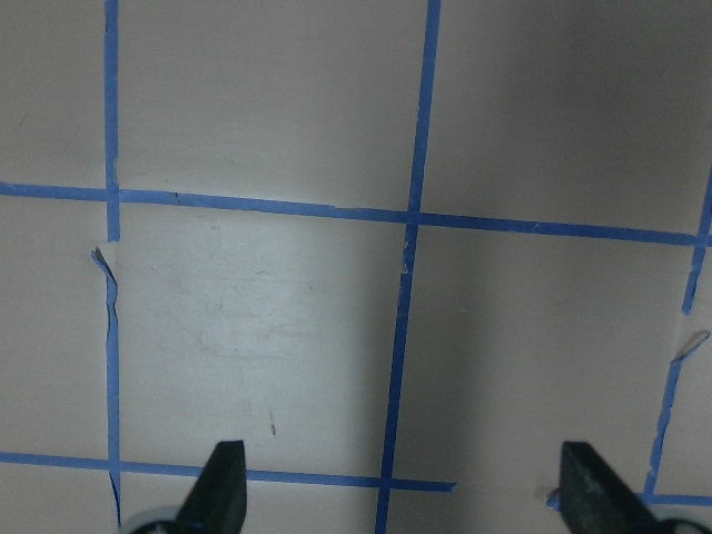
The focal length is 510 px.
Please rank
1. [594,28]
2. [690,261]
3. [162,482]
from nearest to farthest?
1. [594,28]
2. [690,261]
3. [162,482]

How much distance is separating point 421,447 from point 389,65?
0.327 m

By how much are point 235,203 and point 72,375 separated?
0.209 m

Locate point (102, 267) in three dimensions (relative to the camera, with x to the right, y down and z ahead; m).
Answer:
(-0.213, 0.001, 0.425)

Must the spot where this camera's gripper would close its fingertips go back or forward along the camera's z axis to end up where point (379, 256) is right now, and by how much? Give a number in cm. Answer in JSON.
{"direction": "forward", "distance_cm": 26.7}

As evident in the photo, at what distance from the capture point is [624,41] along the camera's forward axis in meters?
0.398

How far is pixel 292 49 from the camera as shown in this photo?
0.395 meters

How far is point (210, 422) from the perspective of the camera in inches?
17.89

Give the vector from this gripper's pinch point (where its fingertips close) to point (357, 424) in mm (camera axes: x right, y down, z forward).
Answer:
(-15, 82, 296)

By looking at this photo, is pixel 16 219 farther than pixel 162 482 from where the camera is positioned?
No

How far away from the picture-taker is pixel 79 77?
0.397m

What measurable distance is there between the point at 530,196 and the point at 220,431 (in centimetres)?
33.4

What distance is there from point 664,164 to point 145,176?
419mm

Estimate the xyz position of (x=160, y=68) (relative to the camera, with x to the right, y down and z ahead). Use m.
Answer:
(-0.155, -0.153, 0.397)

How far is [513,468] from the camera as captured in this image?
0.467 m

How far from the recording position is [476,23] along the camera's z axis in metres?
0.394

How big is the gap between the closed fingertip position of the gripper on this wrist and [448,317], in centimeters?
28.6

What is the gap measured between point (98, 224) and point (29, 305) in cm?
9.4

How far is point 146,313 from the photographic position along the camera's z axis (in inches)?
17.10

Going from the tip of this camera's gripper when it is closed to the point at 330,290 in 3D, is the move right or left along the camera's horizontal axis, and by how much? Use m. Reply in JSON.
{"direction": "left", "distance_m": 0.037}

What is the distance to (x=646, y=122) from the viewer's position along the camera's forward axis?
1.344 ft

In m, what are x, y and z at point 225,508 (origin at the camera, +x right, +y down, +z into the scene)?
(-0.033, 0.059, 0.124)

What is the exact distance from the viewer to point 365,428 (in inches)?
18.01

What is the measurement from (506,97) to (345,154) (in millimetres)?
134

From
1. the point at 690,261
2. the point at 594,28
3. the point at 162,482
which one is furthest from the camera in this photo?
the point at 162,482

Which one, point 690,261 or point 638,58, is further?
point 690,261

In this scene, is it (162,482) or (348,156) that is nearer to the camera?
(348,156)
